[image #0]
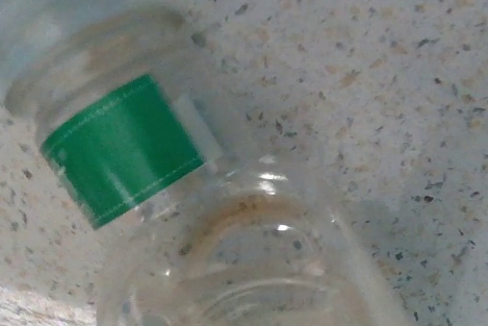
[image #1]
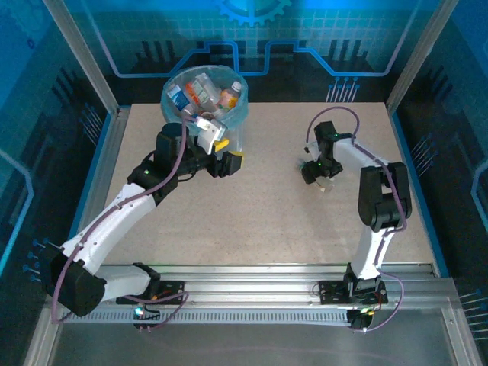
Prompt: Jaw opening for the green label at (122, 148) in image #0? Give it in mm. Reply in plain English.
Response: Probably around 24 mm.

